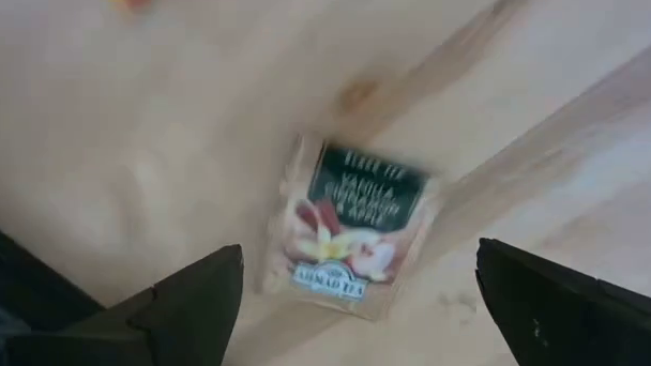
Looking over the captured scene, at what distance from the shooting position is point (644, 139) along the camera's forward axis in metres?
0.146

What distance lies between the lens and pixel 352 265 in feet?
0.536

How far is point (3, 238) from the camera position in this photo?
15.3 cm

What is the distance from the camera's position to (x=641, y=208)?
6.19 inches

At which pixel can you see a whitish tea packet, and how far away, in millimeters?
(348, 231), 157 millimeters

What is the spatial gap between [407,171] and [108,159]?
126 millimetres

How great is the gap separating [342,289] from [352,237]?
0.030 m

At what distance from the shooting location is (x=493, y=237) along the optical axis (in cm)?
16.1

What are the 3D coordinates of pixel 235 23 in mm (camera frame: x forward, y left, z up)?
(128, 33, 59)

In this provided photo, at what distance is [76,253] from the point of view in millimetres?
160

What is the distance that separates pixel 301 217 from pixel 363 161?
0.037m

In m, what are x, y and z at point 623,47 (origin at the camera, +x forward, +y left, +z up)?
(0.133, -0.114, 0.052)

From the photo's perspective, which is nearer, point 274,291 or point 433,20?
point 433,20

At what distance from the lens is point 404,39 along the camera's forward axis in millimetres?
131

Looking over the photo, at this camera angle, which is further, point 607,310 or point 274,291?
point 274,291

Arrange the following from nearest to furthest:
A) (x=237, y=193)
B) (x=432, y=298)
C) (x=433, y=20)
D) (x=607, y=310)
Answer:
(x=607, y=310)
(x=433, y=20)
(x=237, y=193)
(x=432, y=298)

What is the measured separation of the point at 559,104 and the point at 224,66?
13.4 cm

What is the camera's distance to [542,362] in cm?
7.6
